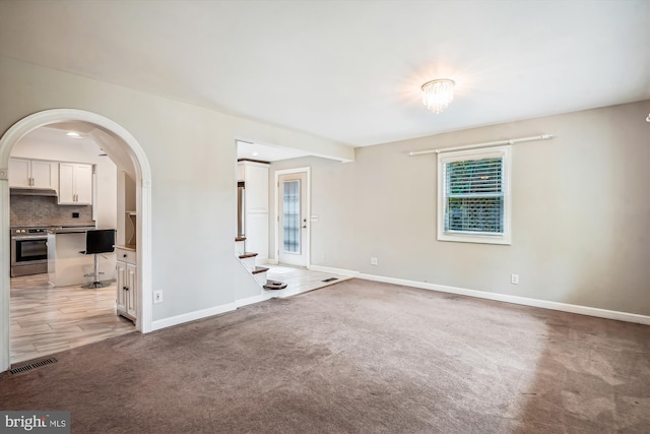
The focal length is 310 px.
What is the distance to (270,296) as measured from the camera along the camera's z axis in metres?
4.68

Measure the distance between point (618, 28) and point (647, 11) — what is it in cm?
20

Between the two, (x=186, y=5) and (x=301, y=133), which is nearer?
(x=186, y=5)

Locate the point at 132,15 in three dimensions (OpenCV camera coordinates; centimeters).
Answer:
(-126, -132, 204)

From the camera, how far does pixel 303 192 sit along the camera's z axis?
7.15m

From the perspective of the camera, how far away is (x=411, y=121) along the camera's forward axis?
14.5 feet

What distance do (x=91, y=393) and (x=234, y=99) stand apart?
296cm

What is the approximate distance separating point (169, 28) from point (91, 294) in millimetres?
4568

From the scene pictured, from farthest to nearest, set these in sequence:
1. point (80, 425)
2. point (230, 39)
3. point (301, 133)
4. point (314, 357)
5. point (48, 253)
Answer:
point (48, 253), point (301, 133), point (314, 357), point (230, 39), point (80, 425)

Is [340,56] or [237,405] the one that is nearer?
[237,405]

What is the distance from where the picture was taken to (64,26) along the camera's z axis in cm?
217

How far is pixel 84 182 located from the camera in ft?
22.0

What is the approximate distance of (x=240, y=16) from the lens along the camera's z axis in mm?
2055

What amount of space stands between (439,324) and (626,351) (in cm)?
163

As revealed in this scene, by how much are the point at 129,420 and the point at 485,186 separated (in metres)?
4.84

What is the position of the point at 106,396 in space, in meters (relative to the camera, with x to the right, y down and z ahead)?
(-1.51, 1.24, 2.14)

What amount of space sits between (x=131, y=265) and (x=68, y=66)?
206 cm

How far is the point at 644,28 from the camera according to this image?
2.21 m

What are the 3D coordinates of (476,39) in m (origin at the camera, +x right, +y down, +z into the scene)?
(1.14, -1.33, 2.33)

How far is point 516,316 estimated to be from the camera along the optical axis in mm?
3869

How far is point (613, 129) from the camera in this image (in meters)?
3.76

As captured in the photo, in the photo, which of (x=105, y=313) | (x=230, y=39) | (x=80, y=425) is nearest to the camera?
(x=80, y=425)

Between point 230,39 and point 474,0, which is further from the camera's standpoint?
point 230,39
